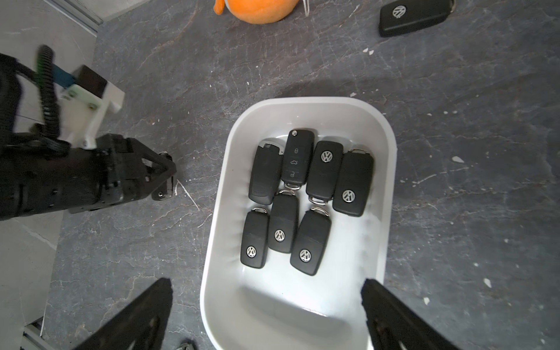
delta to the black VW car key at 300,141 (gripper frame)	Right: 35 millimetres / up: 16 millimetres / forward: 167 millimetres
